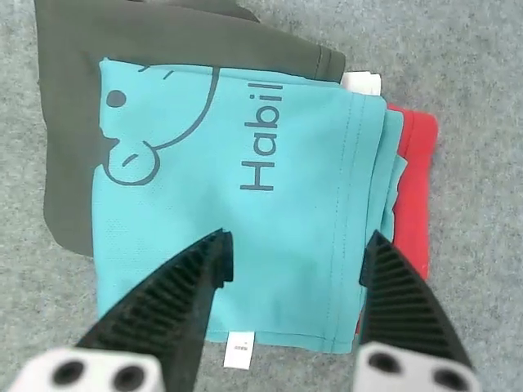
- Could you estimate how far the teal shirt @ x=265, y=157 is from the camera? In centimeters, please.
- 20.4cm
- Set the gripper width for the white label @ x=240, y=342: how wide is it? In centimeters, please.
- 1.4cm
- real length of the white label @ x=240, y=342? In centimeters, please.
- 2.0cm
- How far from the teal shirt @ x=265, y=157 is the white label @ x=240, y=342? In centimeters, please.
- 10.3cm
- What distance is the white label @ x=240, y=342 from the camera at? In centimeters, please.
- 20.6cm
